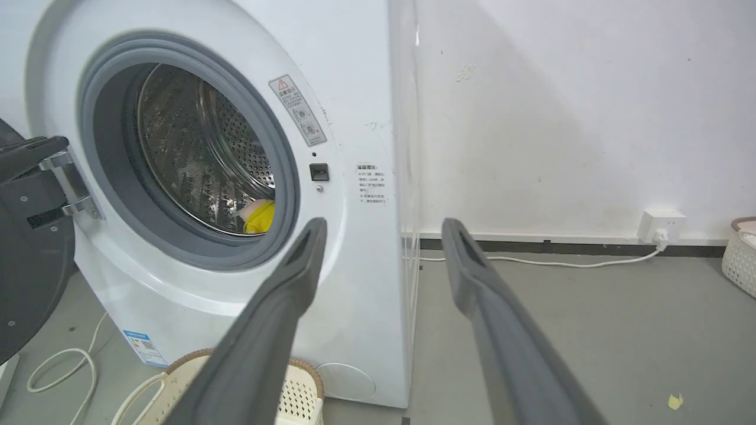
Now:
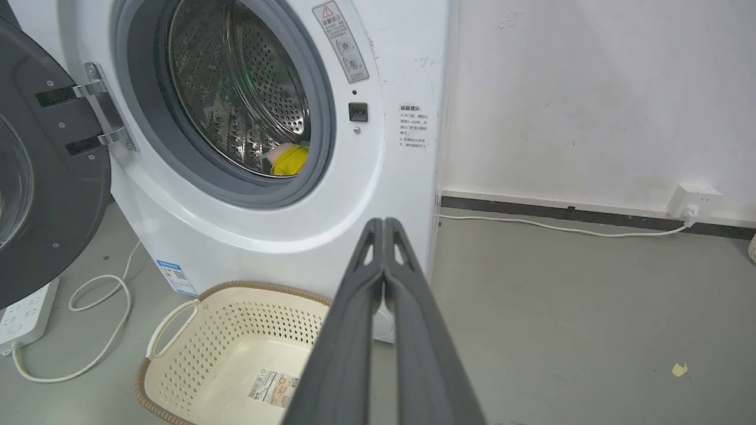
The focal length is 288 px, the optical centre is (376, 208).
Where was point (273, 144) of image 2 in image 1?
[248, 200]
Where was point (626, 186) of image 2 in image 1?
[595, 217]
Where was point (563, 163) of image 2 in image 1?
[532, 199]
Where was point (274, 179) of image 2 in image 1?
[245, 237]
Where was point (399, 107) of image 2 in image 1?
[356, 167]
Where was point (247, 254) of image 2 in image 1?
[217, 318]
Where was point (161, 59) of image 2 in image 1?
[129, 129]
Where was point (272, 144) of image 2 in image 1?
[247, 200]
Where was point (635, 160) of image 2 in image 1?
[599, 192]
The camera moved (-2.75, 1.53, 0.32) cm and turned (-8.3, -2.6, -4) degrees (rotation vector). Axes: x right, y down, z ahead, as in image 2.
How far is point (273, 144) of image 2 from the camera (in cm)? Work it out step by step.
Match in image 1: (248, 200)
Lens distortion: small
With the camera's turn undone = (248, 200) rotated by (8.3, 2.6, 4) degrees = (264, 150)
Disparity in x = 264 - 273 = -9 px, too small to triangulate
Estimated depth ≈ 67.5 cm
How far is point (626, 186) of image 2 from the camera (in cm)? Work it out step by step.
Match in image 1: (595, 217)
Lens distortion: small
With the camera's turn undone = (595, 217) rotated by (8.3, 2.6, 4) degrees = (617, 191)
Disparity in x = 617 - 626 = -9 px, too small to triangulate
Estimated depth ≈ 80.3 cm
